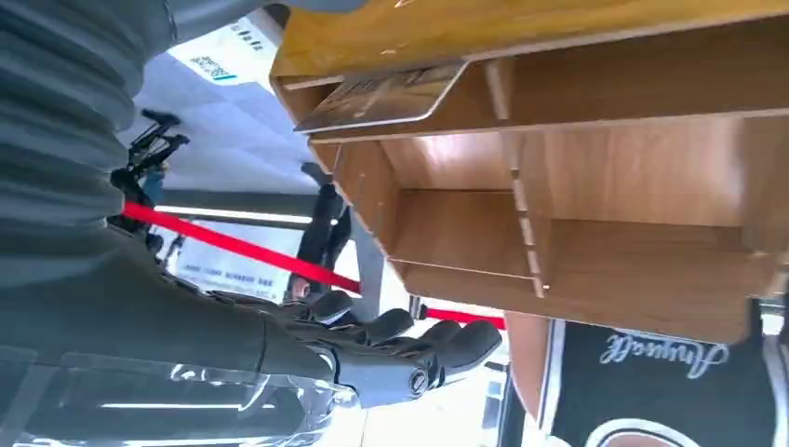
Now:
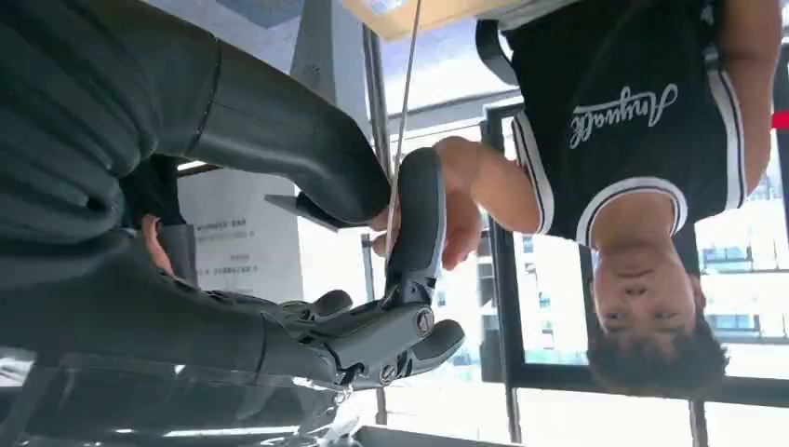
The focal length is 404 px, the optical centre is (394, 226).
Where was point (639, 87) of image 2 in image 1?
[685, 336]
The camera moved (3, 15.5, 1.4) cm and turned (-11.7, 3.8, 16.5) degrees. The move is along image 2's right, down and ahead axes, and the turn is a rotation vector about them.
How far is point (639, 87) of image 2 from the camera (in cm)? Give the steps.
In image 1: (685, 336)
Lens distortion: small
With the camera's turn undone = (685, 336) rotated by (11.7, -3.8, -16.5) degrees = (649, 172)
Disparity in y = 172 - 87 = 85 px
Pixels from centre = 172 - 226 = -54 px
Depth = (focal length × move down - pixels from centre × move ahead) / disparity = (404 × 15.5 - (-54) × 1.4) / 85 = (6262 - (-75.6)) / 85 = 6337.6 / 85 = 74.6 cm
